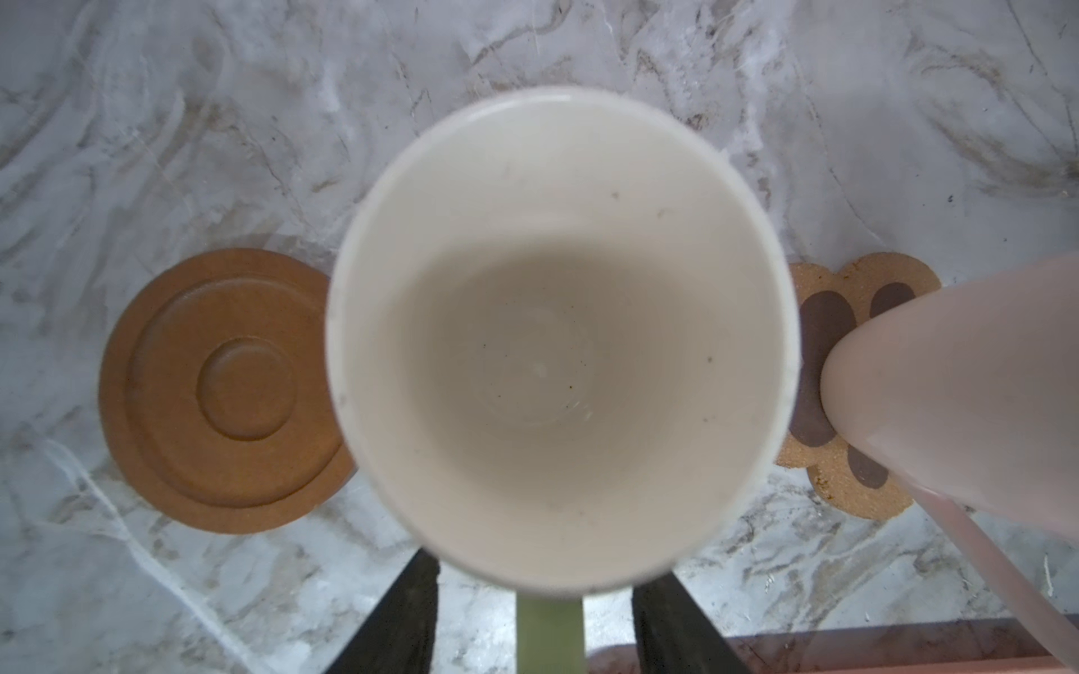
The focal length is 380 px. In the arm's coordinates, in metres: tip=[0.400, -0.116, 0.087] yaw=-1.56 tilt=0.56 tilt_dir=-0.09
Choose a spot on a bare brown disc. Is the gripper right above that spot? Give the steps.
Bare brown disc: pixel (228, 391)
Going straight down, the gripper lands at: (529, 574)
Offset right in the image: about -0.122 m
Offset up in the image: about 0.043 m
Image right, in the arm's axes = (cos(yaw), sin(yaw)) = (cos(-1.56), sin(-1.56)) = (0.011, -1.000)
Image up, in the arm's axes = (-sin(yaw), cos(yaw)) = (1.000, 0.011)
Move = offset right * image right + offset up * image up = -0.122 * (0.011, -1.000) + 0.043 * (1.000, 0.011) = (0.042, 0.122) m
Target = tip + move = (0.400, -0.116) + (0.042, 0.122) = (0.442, 0.006) m
Distance to move = sqrt(0.042^2 + 0.122^2) = 0.129 m
Lined up (within 0.02 m)? 0.129 >= 0.02, so no
